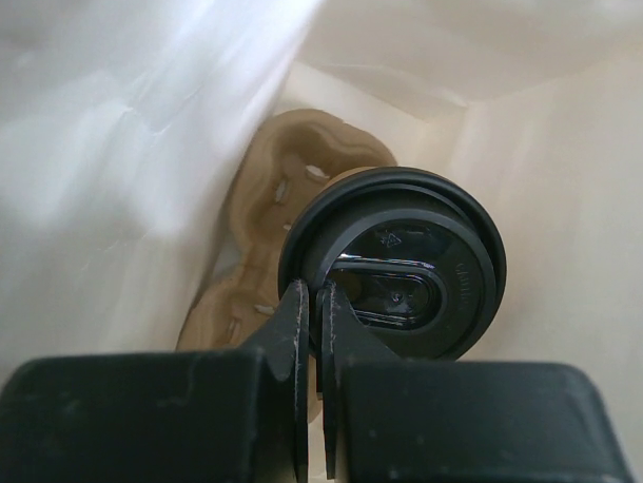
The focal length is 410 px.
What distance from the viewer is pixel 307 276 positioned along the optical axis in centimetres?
14.6

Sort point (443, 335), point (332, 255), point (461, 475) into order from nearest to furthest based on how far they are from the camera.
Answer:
1. point (461, 475)
2. point (332, 255)
3. point (443, 335)

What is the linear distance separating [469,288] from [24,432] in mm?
144

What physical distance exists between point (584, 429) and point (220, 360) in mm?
31

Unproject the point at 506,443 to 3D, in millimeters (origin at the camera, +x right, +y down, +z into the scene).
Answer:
(14, 15, 30)

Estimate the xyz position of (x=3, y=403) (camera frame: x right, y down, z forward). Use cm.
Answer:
(-2.5, 1.3, 3.3)

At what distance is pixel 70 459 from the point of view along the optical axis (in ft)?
0.10

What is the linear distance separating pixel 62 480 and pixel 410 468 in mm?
25

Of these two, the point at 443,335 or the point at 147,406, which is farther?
the point at 443,335

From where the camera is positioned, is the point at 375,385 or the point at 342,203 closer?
the point at 375,385

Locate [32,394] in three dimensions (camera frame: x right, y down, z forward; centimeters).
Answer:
(-2.3, 1.2, 3.3)

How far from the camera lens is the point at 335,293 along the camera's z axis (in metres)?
0.13

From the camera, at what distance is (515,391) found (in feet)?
0.11

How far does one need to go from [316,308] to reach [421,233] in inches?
1.78

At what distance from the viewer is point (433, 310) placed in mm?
156

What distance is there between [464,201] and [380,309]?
2.00 inches

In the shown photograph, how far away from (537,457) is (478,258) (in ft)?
0.41

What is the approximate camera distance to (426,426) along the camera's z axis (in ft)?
0.10

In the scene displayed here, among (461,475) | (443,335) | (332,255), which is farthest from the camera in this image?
(443,335)

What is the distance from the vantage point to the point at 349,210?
14.4cm

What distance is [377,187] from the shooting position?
14.6 cm

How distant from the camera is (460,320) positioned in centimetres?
15.8
